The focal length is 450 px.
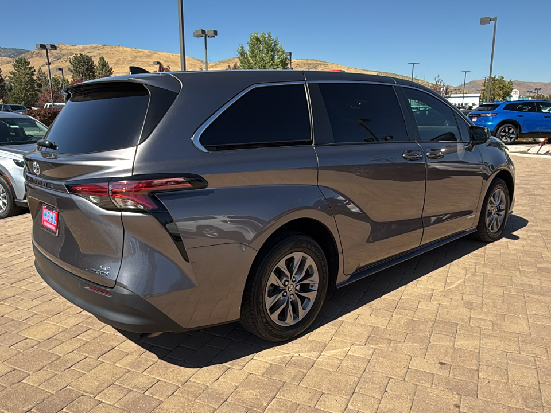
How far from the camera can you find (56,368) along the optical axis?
114 inches

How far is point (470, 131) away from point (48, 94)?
66.4 meters

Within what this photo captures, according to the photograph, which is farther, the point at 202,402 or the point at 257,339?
the point at 257,339

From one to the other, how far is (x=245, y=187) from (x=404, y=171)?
1759 millimetres

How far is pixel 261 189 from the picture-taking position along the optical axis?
2825 millimetres

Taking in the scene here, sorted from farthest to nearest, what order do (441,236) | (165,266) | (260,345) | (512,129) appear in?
(512,129) → (441,236) → (260,345) → (165,266)

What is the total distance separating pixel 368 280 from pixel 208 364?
79.3 inches

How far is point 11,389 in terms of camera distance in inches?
105

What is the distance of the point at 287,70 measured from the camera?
331 centimetres

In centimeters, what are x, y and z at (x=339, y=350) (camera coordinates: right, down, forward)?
(44, 100, 314)

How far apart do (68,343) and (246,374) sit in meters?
1.35

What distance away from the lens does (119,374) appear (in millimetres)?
2847

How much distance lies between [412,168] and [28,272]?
3.93 m

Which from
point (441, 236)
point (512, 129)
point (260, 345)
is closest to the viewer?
point (260, 345)

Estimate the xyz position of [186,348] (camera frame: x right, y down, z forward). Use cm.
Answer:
(-64, 101, 319)

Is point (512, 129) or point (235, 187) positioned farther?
point (512, 129)

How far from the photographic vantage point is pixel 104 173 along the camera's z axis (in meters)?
2.46

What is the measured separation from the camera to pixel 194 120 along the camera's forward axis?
266cm

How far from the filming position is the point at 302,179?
308 cm

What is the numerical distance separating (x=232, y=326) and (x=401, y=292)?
5.22 feet

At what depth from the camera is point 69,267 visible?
2.79m

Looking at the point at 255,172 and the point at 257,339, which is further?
the point at 257,339

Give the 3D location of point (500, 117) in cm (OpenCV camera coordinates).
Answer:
(857, -340, 1764)
